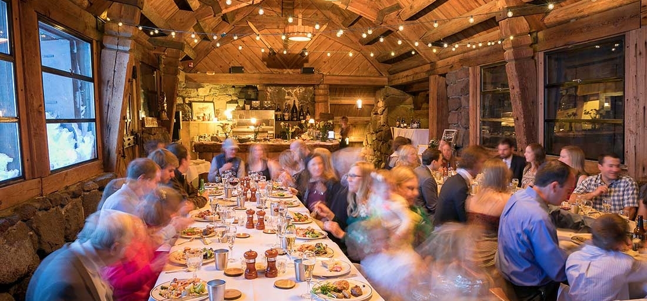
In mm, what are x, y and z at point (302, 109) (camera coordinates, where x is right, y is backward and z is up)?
(-648, -14016, 1224)

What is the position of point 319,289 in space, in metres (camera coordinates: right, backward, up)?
(-0.02, -2.31, -0.69)

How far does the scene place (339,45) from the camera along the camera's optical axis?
1360 centimetres

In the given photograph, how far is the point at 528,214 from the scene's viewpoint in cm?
286

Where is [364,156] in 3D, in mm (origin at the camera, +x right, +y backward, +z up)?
(1033, -11570, -161)

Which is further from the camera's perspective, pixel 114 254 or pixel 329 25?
pixel 329 25

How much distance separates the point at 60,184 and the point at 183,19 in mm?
4734

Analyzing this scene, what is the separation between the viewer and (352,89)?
14.5 metres

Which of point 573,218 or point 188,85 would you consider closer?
point 573,218

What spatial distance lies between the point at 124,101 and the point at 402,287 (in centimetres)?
468

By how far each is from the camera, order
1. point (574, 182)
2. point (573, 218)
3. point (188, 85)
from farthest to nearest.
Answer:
point (188, 85), point (573, 218), point (574, 182)

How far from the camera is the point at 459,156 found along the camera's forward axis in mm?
9781

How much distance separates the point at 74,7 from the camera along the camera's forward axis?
5.19m

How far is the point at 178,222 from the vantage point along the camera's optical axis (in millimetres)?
3445

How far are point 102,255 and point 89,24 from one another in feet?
14.8

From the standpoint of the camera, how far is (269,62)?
13.5 meters

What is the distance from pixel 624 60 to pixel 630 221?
2.68 m

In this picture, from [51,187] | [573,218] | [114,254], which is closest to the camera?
[114,254]

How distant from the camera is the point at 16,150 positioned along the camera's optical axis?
157 inches

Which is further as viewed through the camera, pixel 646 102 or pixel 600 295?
pixel 646 102

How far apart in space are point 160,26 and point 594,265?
7.68 meters

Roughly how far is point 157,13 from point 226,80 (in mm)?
4946

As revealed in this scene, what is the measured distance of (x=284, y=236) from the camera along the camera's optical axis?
298 centimetres
